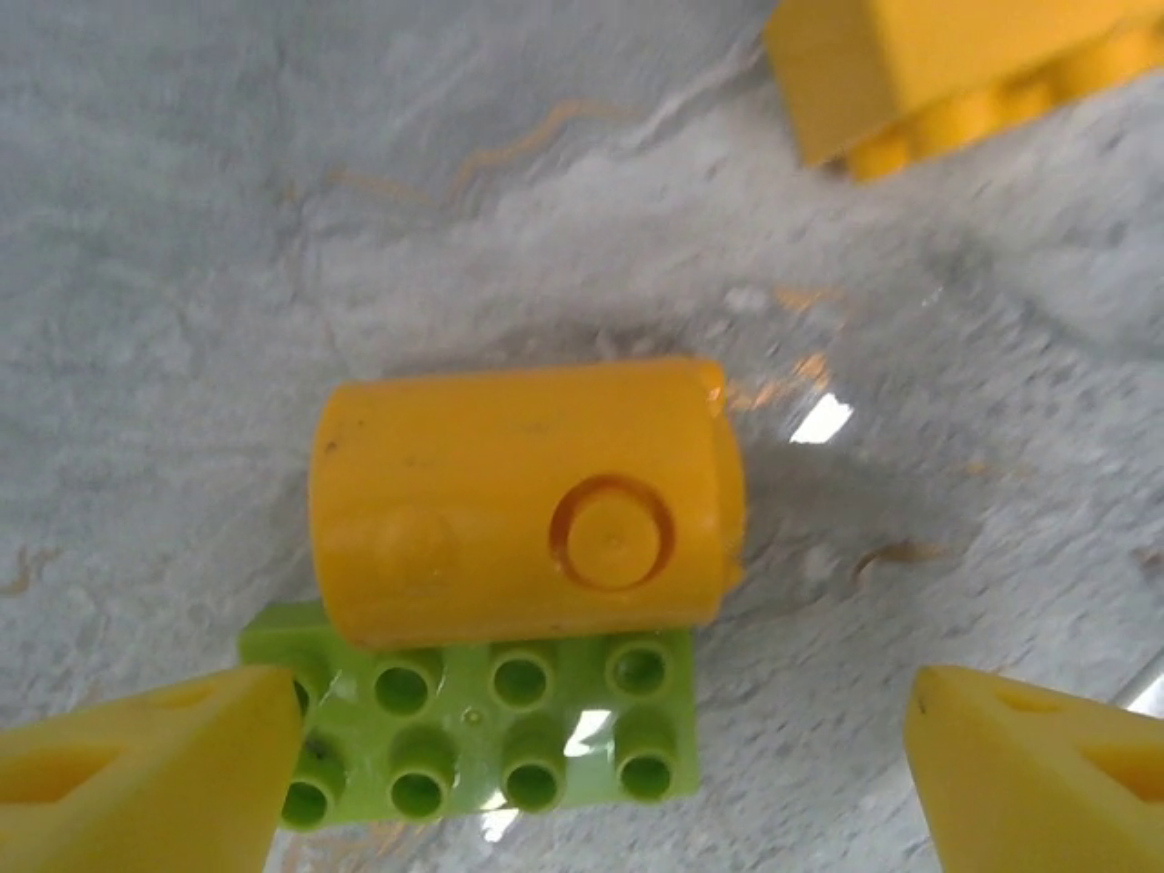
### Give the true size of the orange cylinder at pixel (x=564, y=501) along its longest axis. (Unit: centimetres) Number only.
5

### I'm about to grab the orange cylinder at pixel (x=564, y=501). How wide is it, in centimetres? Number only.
3

